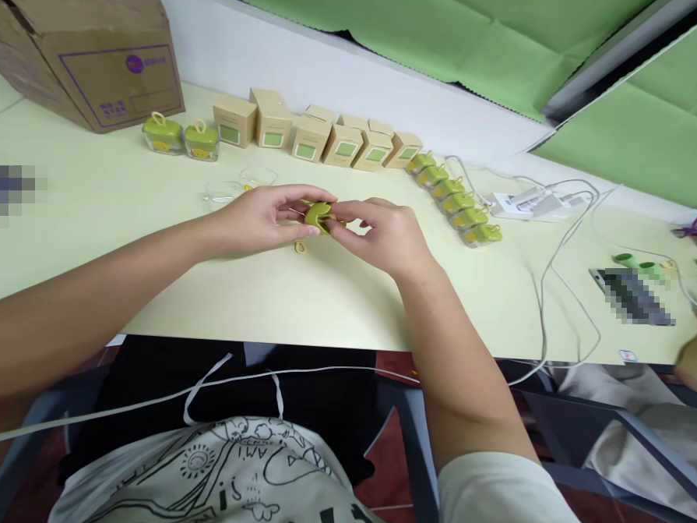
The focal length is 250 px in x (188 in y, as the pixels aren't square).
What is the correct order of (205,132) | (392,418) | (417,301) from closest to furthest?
(417,301) < (205,132) < (392,418)

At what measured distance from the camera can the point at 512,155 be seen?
64.6cm

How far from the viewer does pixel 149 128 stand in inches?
12.05

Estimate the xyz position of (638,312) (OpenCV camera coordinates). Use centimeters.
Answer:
(65.4, 15.4, 64.5)

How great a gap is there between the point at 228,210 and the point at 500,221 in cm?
55.6

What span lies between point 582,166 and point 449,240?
0.509 meters

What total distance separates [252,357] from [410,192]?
0.558 meters

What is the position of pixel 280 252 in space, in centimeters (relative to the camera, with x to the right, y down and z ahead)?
(-9.4, -1.6, 32.8)

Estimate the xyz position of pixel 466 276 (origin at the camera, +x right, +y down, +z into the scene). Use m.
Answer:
(0.195, 0.034, 0.440)

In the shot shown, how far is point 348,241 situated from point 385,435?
472mm

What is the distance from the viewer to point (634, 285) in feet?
2.148

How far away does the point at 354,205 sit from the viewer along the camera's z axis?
0.832 feet

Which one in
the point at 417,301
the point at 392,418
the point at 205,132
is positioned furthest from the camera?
the point at 392,418

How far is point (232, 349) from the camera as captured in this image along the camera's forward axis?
44.1 cm

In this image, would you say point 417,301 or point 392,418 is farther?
point 392,418

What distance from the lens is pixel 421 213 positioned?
0.483 metres

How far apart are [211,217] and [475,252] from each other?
435mm

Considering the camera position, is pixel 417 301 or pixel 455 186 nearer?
pixel 417 301

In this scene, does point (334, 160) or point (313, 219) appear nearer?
point (313, 219)

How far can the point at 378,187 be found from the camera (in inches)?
18.75

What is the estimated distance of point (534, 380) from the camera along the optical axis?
771 millimetres

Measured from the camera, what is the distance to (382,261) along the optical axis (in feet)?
0.862

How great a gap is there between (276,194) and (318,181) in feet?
0.685
